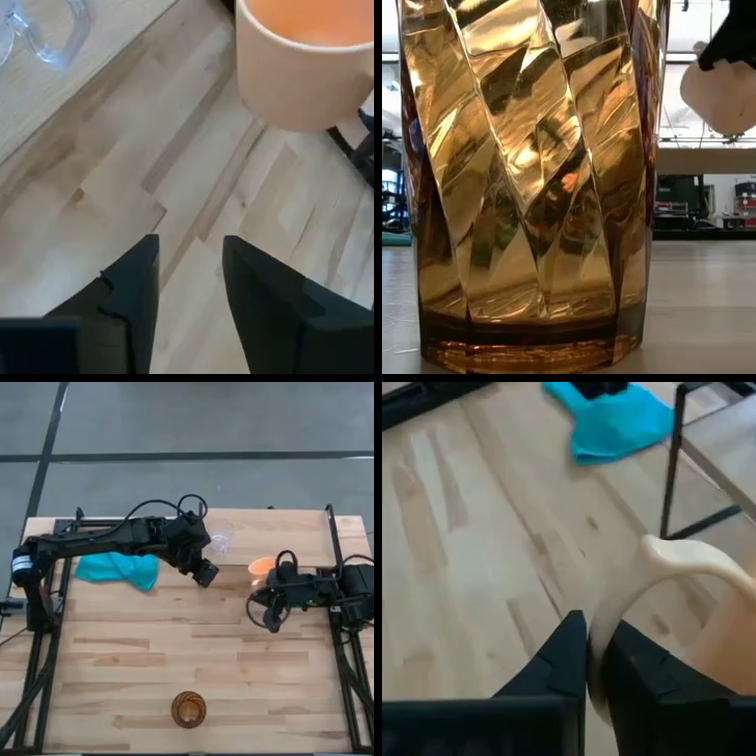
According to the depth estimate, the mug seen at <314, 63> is 15 cm from the camera.
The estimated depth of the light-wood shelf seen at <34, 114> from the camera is 16 cm.
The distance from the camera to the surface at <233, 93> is 44 cm.
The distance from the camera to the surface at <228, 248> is 10 cm.
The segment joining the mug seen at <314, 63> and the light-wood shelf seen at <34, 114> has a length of 13 cm.
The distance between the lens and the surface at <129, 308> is 6 cm.
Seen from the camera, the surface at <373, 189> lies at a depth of 58 cm.
